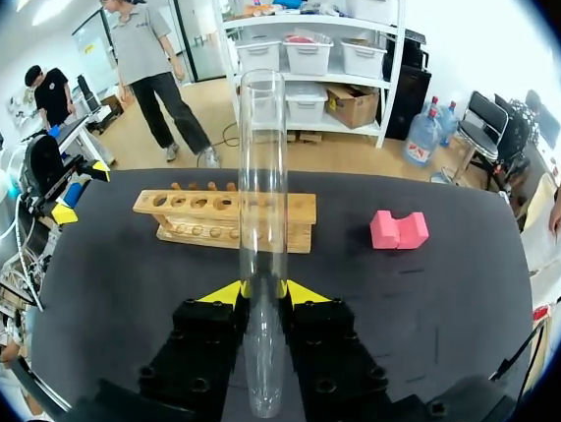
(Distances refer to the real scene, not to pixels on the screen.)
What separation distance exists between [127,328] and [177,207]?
210 millimetres

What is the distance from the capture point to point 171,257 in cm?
28.2

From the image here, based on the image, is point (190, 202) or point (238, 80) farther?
point (238, 80)

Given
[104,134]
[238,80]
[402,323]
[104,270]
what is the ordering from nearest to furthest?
1. [402,323]
2. [104,270]
3. [238,80]
4. [104,134]

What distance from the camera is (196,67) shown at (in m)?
2.63

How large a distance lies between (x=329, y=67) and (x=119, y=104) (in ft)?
11.54

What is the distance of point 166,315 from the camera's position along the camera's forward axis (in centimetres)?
23.0

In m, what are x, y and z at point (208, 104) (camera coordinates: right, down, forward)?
(-0.866, -1.303, 2.199)

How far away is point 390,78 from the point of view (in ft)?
3.49

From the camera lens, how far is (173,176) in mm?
381

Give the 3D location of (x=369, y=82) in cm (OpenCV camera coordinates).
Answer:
(61.1, -85.4, 110.2)

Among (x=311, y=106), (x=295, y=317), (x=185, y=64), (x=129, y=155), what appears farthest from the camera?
(x=185, y=64)

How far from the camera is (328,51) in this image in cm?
94.3

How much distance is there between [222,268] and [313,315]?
0.730 ft

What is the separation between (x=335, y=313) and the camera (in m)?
0.07

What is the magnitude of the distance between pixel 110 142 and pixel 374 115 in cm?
318.1

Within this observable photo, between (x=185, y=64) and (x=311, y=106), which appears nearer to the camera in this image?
(x=311, y=106)

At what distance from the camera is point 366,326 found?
21.7 cm

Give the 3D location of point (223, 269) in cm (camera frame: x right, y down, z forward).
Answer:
(-7.8, 8.0, 27.2)

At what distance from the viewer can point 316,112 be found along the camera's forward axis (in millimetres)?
1387

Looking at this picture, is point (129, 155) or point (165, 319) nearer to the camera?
point (165, 319)

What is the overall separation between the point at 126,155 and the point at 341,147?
2235 mm
